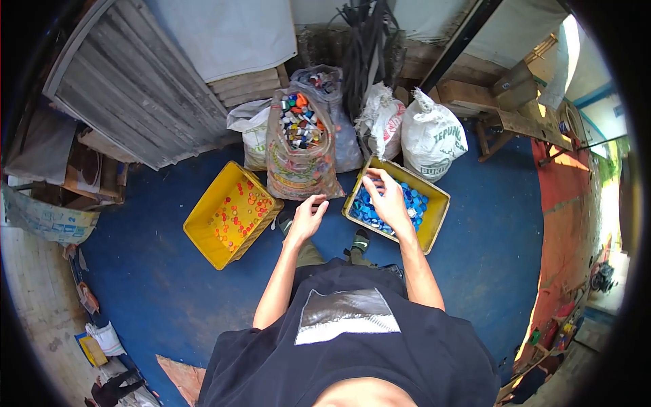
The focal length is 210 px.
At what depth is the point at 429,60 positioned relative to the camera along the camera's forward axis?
3.616 feet

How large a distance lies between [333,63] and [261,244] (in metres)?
1.36

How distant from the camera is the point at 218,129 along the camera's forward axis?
1303 mm

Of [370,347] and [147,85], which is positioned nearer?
[370,347]

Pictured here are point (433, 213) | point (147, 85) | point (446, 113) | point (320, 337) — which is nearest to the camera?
point (320, 337)

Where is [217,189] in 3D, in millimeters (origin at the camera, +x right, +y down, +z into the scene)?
(-700, -105, 1320)

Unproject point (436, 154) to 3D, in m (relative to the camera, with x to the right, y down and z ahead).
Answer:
(0.637, -0.271, 0.972)

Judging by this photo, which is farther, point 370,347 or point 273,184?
point 273,184

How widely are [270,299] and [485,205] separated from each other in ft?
6.38

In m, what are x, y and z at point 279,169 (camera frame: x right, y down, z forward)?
(-0.196, -0.174, 1.010)

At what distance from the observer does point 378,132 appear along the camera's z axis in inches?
39.34

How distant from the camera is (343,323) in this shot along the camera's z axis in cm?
26.3

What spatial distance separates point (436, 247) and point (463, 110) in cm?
123.9

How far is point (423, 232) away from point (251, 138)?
1290 millimetres

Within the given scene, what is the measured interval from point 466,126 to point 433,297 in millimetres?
1921

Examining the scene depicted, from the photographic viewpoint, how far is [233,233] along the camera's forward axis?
1.53 m

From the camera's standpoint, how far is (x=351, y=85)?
75.7 centimetres

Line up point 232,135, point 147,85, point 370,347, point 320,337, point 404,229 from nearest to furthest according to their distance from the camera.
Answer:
point 370,347
point 320,337
point 404,229
point 147,85
point 232,135

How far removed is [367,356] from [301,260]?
2.139ft

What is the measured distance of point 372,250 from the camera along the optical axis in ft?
4.69

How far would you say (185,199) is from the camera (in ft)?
5.32

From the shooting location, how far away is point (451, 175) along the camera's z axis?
1439 millimetres
